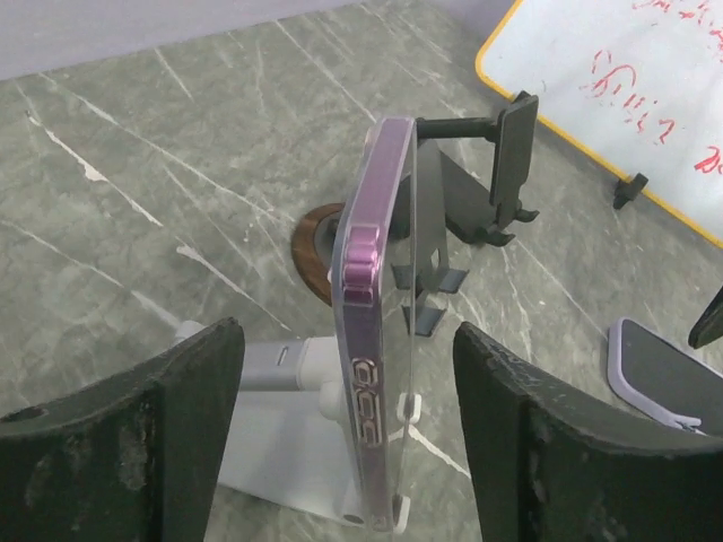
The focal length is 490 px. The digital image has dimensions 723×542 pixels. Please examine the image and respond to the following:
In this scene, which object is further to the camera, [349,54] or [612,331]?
[349,54]

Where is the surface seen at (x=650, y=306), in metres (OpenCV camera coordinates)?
(0.252, 0.031, 0.419)

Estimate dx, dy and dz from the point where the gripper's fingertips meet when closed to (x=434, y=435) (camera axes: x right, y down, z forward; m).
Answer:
(0.043, 0.069, 0.108)

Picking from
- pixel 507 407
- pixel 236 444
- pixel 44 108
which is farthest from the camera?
pixel 44 108

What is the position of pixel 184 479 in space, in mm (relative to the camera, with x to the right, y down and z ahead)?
(-37, 44, 103)

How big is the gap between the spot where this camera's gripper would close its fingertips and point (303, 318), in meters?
0.128

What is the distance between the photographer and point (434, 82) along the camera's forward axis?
0.536m

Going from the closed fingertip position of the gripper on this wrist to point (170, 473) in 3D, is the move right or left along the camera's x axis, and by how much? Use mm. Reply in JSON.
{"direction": "left", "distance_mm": 33}

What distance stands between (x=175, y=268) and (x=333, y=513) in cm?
14.8

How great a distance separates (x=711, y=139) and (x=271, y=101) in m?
0.446

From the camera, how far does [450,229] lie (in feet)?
1.236

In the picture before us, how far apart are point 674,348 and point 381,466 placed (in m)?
0.323

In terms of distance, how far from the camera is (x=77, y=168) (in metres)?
0.279

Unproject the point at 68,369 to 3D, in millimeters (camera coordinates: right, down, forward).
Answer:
(-126, 43, 210)

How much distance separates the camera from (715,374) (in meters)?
0.369

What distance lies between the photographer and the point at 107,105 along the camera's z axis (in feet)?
1.052

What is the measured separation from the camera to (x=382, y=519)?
17.7 centimetres

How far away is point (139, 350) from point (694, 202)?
53.9 cm

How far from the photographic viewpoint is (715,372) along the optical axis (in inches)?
14.59

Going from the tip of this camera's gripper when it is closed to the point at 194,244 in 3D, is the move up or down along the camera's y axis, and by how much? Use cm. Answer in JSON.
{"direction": "up", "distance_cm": 3.3}

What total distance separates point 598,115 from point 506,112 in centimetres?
26.2

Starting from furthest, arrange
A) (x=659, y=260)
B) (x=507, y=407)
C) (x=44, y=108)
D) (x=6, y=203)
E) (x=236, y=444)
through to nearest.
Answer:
(x=659, y=260)
(x=44, y=108)
(x=6, y=203)
(x=236, y=444)
(x=507, y=407)

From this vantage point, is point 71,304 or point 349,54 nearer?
point 71,304

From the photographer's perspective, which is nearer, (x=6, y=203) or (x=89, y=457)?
(x=89, y=457)

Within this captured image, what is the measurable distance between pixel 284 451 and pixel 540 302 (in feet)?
0.756

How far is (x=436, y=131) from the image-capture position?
376 mm

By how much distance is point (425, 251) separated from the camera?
29.0cm
